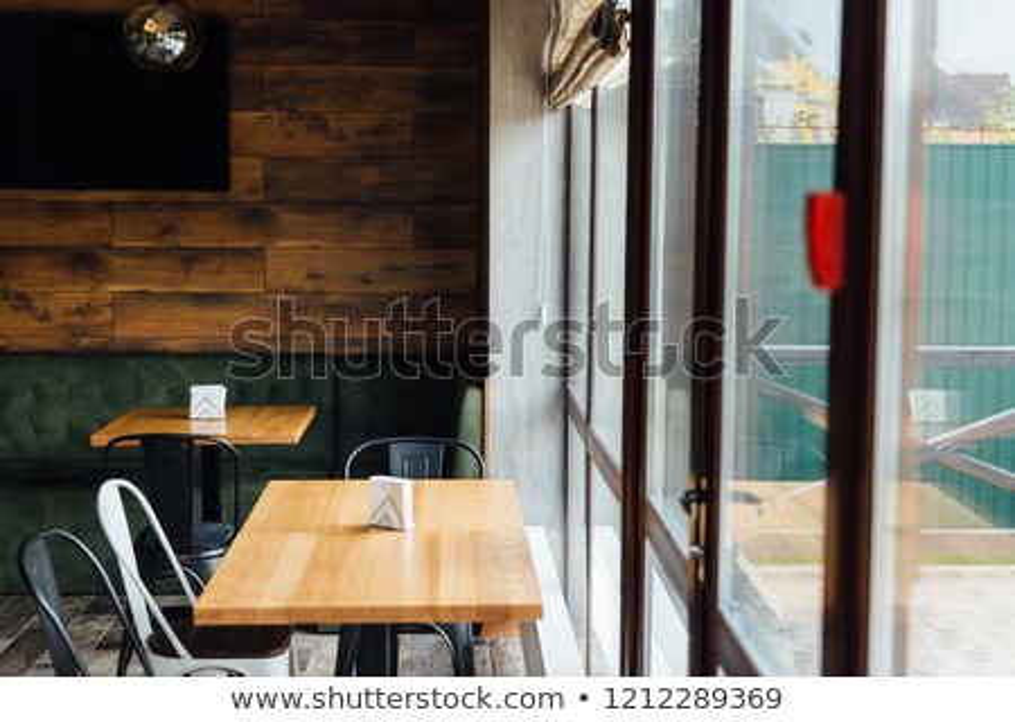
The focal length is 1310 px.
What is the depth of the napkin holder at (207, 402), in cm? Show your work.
Edges: (189, 402), (226, 402)
Physical size: about 14.7 cm
Size in pixels = 226 - 189 = 37 px
Depth = focal length * physical size / size in pixels = 1310 * 14.7 / 37 = 520.5 cm
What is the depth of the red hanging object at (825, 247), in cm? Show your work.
Edges: (825, 190), (825, 291)
Physical size: about 11.8 cm
Size in pixels = 291 - 190 = 101 px
Depth = focal length * physical size / size in pixels = 1310 * 11.8 / 101 = 153.0 cm
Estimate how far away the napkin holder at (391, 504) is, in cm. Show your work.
Edges: (391, 476), (391, 530)
Physical size: about 13.5 cm
Size in pixels = 530 - 476 = 54 px
Depth = focal length * physical size / size in pixels = 1310 * 13.5 / 54 = 327.5 cm
